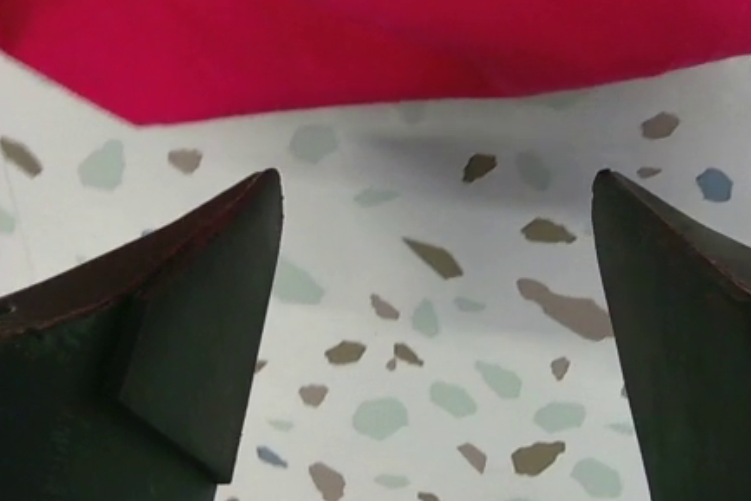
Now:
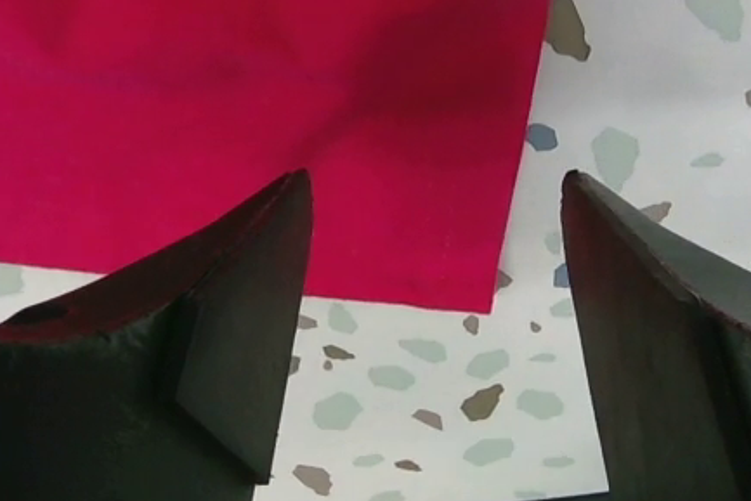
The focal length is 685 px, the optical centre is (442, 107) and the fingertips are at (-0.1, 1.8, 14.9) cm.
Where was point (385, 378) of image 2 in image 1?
[446, 398]
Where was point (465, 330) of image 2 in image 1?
[551, 372]
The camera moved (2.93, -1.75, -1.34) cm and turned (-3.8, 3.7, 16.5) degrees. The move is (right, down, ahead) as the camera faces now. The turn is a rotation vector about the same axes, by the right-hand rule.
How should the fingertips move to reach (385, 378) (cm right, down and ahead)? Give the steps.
Match in image 1: (446, 398)
Lens distortion: small
With the camera's turn undone = (446, 398) rotated by (3.8, -3.7, -16.5) degrees = (477, 339)
Shift in x = 477 - 385 = 92 px
Pixels from centre = 477 - 442 = 35 px
Depth = (focal length × move right - pixels from centre × move ahead) / shift = (685 × 2.93 - 35 × (-1.34)) / 92 = (2007.05 - (-46.9)) / 92 = 2053.95 / 92 = 22.3 cm
Right of the camera = (x - centre x) × depth / focal length = (385 - 442) × 22.3 / 685 = -1.9 cm
Down from the camera = (y - centre y) × depth / focal length = (378 - 107) × 22.3 / 685 = 8.8 cm
From the fingertips = (right, down, depth) - fingertips = (-1.9, 8.8, 22.3) - (-0.1, 1.8, 14.9) = (-1.8, 7.0, 7.4) cm
Between the fingers? no
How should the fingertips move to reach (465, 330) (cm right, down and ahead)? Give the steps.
Match in image 1: (551, 372)
Lens distortion: small
With the camera's turn undone = (551, 372) rotated by (3.8, -3.7, -16.5) degrees = (567, 285)
Shift in x = 567 - 465 = 102 px
Pixels from centre = 567 - 442 = 125 px
Depth = (focal length × move right - pixels from centre × move ahead) / shift = (685 × 2.93 - 125 × (-1.34)) / 102 = (2007.05 - (-167.5)) / 102 = 2174.55 / 102 = 21.3 cm
Right of the camera = (x - centre x) × depth / focal length = (465 - 442) × 21.3 / 685 = 0.7 cm
Down from the camera = (y - centre y) × depth / focal length = (330 - 107) × 21.3 / 685 = 6.9 cm
From the fingertips = (right, down, depth) - fingertips = (0.7, 6.9, 21.3) - (-0.1, 1.8, 14.9) = (0.8, 5.1, 6.4) cm
Between the fingers? no
